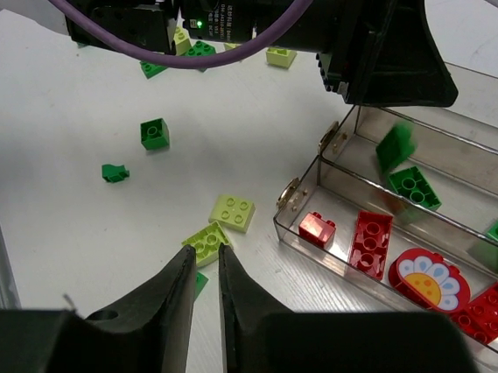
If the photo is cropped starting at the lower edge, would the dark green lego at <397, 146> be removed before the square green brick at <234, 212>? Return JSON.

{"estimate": "no"}

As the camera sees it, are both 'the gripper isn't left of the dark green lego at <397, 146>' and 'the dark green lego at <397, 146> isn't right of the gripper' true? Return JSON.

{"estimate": "no"}

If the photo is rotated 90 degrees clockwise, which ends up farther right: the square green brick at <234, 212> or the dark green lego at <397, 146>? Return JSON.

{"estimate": "the dark green lego"}

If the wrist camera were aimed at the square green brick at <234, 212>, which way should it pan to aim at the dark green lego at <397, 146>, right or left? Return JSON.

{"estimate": "right"}

